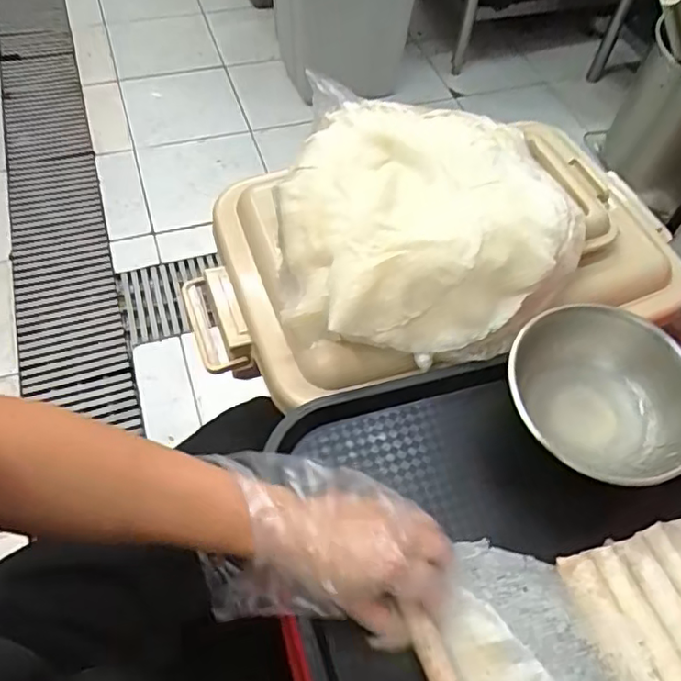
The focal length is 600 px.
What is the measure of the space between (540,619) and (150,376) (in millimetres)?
977

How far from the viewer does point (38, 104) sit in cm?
173.9

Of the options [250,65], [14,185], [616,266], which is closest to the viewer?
[616,266]

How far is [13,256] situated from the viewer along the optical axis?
1373 millimetres

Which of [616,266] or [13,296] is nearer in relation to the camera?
[616,266]

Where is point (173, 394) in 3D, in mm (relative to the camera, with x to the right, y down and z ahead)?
(-347, 112, 1248)

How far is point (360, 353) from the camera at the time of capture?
0.53 meters

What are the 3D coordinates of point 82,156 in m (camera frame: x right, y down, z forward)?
(-0.682, -0.486, 1.583)

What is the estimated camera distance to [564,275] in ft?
1.80

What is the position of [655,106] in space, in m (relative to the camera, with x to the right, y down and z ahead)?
(0.494, -0.367, 0.939)

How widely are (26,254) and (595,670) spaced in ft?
4.61

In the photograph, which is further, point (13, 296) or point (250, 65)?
point (250, 65)

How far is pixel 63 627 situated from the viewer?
16.85 inches

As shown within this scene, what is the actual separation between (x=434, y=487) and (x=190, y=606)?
0.685ft

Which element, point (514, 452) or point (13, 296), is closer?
point (514, 452)

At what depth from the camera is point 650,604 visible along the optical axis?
1.390ft

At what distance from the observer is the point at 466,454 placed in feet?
1.63

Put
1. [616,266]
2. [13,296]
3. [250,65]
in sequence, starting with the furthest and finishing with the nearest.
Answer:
[250,65] → [13,296] → [616,266]

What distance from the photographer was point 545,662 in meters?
0.41

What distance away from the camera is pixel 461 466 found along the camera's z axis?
49.4 cm

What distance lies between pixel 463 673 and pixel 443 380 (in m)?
0.22

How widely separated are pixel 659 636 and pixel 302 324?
34.9 cm

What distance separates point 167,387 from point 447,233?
89.1 cm
